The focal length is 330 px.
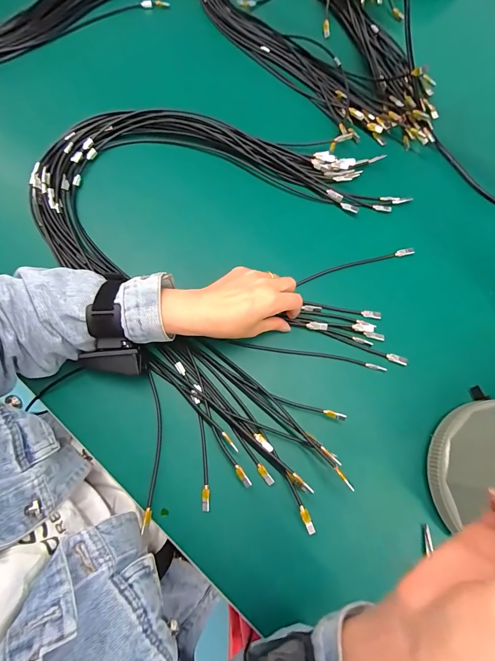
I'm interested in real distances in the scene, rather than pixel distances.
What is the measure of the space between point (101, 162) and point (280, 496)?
0.507 m

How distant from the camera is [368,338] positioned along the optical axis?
0.399m

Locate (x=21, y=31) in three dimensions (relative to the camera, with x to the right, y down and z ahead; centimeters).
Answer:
(-37.5, -49.4, 52.7)

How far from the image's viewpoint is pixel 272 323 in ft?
1.235

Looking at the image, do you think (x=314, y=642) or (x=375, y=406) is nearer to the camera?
(x=314, y=642)

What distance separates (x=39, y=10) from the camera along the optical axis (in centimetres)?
53.3

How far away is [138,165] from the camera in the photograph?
0.487 metres

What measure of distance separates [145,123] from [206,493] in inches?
19.75

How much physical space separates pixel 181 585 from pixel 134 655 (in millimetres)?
212

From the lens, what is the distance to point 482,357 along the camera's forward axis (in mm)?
400

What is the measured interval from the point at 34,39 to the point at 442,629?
34.27 inches

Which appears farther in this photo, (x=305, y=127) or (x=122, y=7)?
(x=305, y=127)

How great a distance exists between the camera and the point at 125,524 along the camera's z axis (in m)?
0.302

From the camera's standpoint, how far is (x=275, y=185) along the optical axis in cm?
47.3

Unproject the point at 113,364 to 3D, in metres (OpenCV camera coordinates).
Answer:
(-0.144, 0.036, 0.346)

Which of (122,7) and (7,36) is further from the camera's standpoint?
(122,7)

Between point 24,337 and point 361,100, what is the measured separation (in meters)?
0.563

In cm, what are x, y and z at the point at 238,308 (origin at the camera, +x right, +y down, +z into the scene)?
(-0.9, -2.3, 32.9)

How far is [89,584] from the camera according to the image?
23.6 centimetres

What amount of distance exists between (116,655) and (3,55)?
79.5cm

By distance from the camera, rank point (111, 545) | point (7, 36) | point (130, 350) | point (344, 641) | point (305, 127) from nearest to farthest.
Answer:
point (344, 641), point (111, 545), point (130, 350), point (7, 36), point (305, 127)

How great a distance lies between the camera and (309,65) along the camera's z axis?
0.528 m

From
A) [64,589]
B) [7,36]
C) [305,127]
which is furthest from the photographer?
[305,127]
